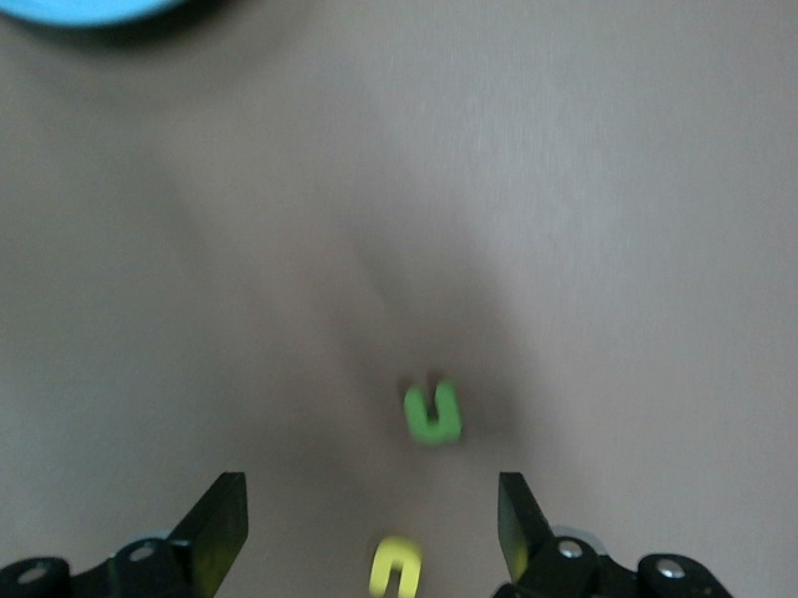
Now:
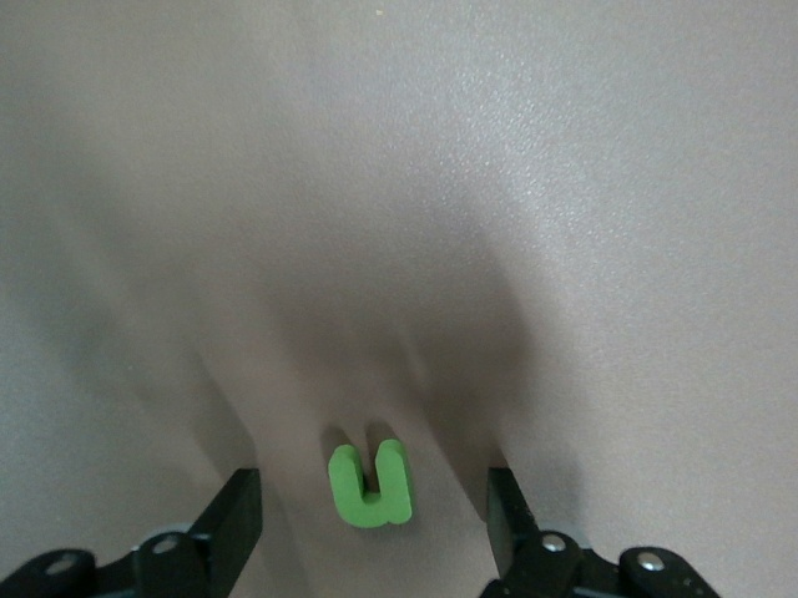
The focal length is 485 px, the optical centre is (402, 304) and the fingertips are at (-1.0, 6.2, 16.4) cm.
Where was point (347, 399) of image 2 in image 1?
[414, 356]
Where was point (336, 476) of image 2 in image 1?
[408, 409]
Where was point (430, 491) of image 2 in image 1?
[472, 418]
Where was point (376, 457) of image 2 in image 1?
[435, 393]
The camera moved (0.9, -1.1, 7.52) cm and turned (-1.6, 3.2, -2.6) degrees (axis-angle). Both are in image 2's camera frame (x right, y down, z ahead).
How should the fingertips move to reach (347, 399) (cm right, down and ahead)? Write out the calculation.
Match in image 1: (414, 356)
Lens distortion: small
Corrected for the turn = (414, 356) rotated by (1.6, -3.2, 2.6) degrees = (385, 342)
Parallax in y = 342 - 399 = -57 px
Pixels from centre = 342 - 304 = 38 px
Depth = (focal length * move down - pixels from centre * move ahead) / parallax = (485 * (-1.1) - 38 * 7.52) / (-57) = (-533.5 - 285.76) / (-57) = -819.26 / (-57) = 14.4 cm
Right of the camera = (x - centre x) * depth / focal length = (347 - 402) * 14.4 / 485 = -1.6 cm
Down from the camera = (y - centre y) * depth / focal length = (399 - 304) * 14.4 / 485 = 2.8 cm
Offset = (right, down, depth) - fingertips = (-1.6, 2.8, 14.4) - (-1.0, 6.2, 16.4) = (-0.6, -3.4, -2.0) cm
Would the fingertips close on that exact spot? no
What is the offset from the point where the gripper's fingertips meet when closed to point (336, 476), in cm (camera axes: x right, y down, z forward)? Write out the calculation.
Match in image 1: (408, 409)
Lens distortion: small
Corrected for the turn = (408, 409) rotated by (1.6, -3.2, 2.6) degrees = (377, 395)
Parallax in y = 395 - 476 = -81 px
Pixels from centre = 395 - 304 = 91 px
Depth = (focal length * move down - pixels from centre * move ahead) / parallax = (485 * (-1.1) - 91 * 7.52) / (-81) = (-533.5 - 684.32) / (-81) = -1217.82 / (-81) = 15.0 cm
Right of the camera = (x - centre x) * depth / focal length = (336 - 402) * 15.0 / 485 = -2.0 cm
Down from the camera = (y - centre y) * depth / focal length = (476 - 304) * 15.0 / 485 = 5.3 cm
Offset = (right, down, depth) - fingertips = (-2.0, 5.3, 15.0) - (-1.0, 6.2, 16.4) = (-1.0, -0.9, -1.4) cm
Would the fingertips close on that exact spot? yes
